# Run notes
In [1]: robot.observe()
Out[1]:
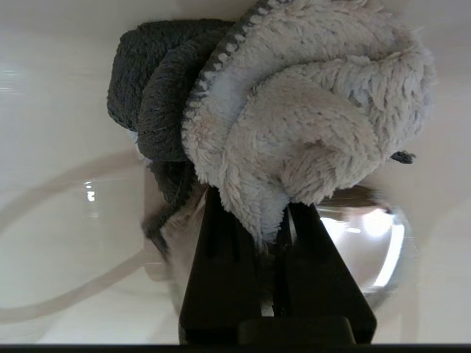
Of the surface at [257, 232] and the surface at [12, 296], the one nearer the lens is the surface at [257, 232].
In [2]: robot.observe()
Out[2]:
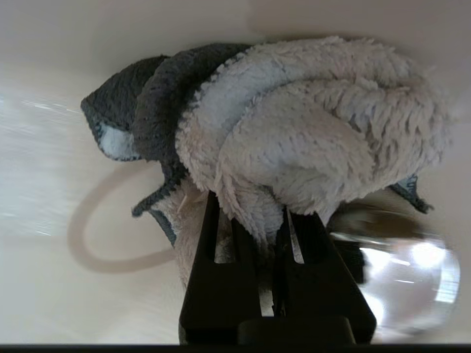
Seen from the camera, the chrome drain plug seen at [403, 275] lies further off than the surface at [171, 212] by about 3.1 cm.
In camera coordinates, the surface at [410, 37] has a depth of 11.3 cm.
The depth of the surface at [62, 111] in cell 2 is 14.1 cm.
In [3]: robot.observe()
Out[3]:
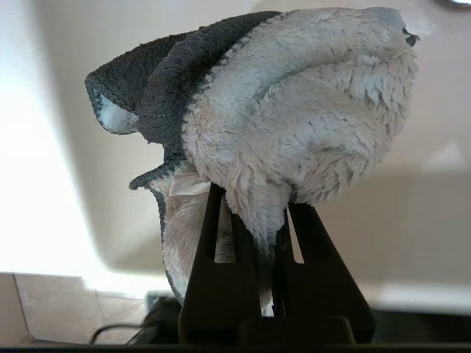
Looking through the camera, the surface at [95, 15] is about 25.3 cm away.
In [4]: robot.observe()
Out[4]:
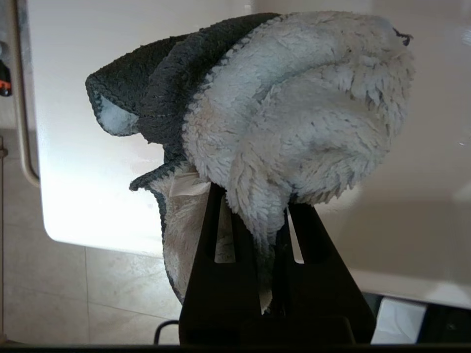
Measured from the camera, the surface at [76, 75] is 33.2 cm away.
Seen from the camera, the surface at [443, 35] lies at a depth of 30.8 cm.
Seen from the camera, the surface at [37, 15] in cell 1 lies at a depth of 9.7 cm.
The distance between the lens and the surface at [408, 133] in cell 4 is 31.9 cm.
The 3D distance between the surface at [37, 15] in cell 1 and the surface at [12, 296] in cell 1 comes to 10.0 cm.
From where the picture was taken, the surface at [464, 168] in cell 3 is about 26.9 cm away.
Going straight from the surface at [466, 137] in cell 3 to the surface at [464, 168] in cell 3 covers 2.5 cm.
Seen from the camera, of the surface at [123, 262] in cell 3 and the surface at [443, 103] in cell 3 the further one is the surface at [123, 262] in cell 3.
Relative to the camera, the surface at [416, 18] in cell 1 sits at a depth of 11.5 cm.
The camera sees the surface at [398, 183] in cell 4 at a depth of 31.9 cm.
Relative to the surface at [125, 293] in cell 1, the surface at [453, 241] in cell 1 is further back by 2.2 cm.
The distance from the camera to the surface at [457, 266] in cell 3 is 27.9 cm.
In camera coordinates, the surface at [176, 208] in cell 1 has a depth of 12.1 cm.
